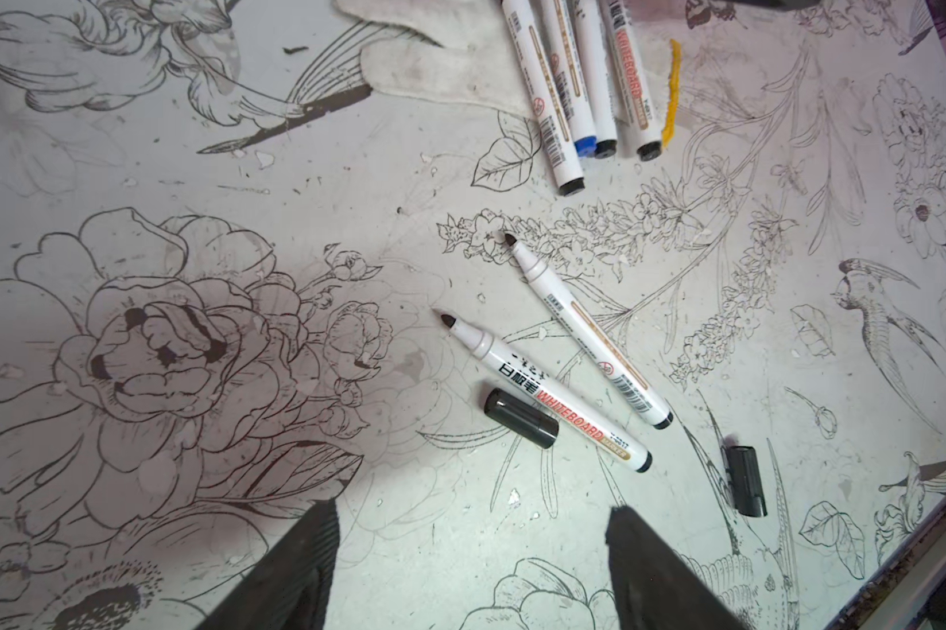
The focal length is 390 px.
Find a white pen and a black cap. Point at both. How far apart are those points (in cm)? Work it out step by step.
White pen: pixel (484, 345), depth: about 17.5 cm
Black cap: pixel (503, 407), depth: about 17.5 cm
Gap in the image plane: about 2.8 cm
Depth gap = 17.5 - 17.5 = 0.0 cm
Distance = sqrt(gap in the image plane^2 + depth gap^2) = sqrt(2.8^2 + 0.0^2) = 2.8 cm
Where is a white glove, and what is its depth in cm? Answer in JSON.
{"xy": [465, 69], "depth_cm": 19.9}
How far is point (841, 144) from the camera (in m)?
0.32
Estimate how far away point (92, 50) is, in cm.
14.9
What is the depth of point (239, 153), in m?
0.16
